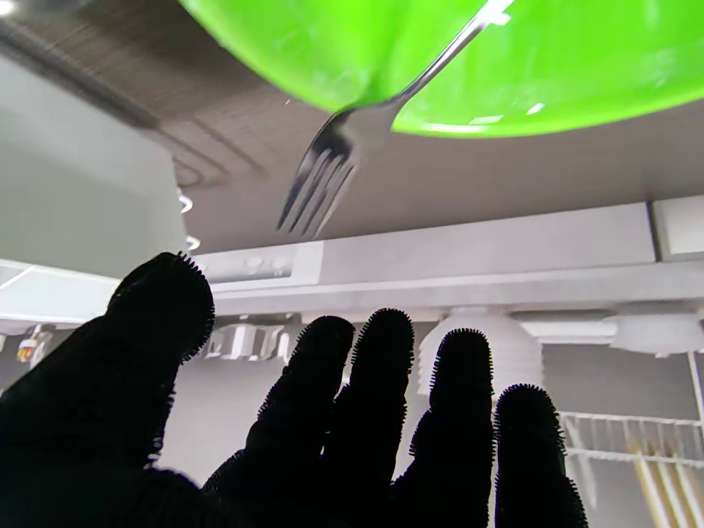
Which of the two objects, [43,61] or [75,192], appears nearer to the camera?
[75,192]

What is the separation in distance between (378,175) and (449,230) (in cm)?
14.6

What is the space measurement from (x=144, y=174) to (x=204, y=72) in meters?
0.06

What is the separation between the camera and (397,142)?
0.27 meters

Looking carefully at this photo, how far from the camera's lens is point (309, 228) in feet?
0.52

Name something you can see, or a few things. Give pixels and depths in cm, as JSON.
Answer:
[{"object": "fork", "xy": [336, 149], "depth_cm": 14.1}]

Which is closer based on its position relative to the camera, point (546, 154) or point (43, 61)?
point (43, 61)

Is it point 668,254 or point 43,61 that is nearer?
point 43,61

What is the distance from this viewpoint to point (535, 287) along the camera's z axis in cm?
37.5

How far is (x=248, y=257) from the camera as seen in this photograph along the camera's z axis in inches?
21.06

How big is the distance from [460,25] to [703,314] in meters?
0.33

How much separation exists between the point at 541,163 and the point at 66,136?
289mm

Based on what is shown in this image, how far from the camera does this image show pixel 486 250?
0.41 metres

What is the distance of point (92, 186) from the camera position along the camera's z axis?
167mm

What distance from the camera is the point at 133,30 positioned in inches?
6.61

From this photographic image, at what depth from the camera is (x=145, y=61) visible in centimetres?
18.6

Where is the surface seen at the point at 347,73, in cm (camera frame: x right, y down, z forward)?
(-0.2, -5.8, 12.5)

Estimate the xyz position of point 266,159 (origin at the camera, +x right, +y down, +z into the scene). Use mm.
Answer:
(-61, -74, 286)
